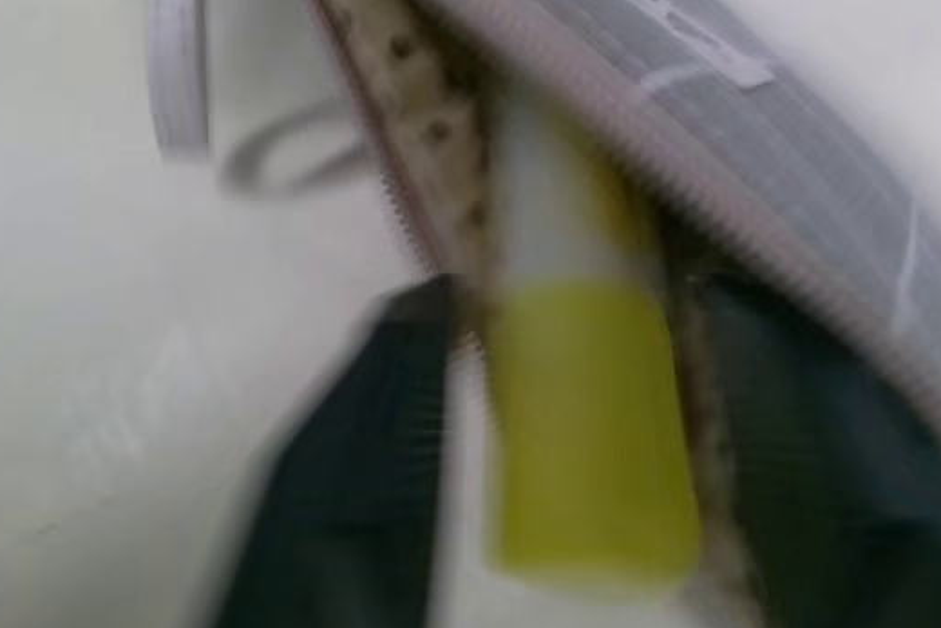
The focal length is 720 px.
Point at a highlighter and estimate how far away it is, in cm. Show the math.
Location: (579, 429)
Endpoints: (486, 340), (670, 331)
Size in pixels = √((670 - 486)² + (340 - 331)²) = 184 px
Physical size ≈ 2.4 cm
Depth = focal length × physical size / size in pixels = 720 × 2.4 / 184 = 9.4 cm
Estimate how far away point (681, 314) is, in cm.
9.5
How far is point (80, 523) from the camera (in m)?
0.134
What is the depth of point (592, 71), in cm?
9.1
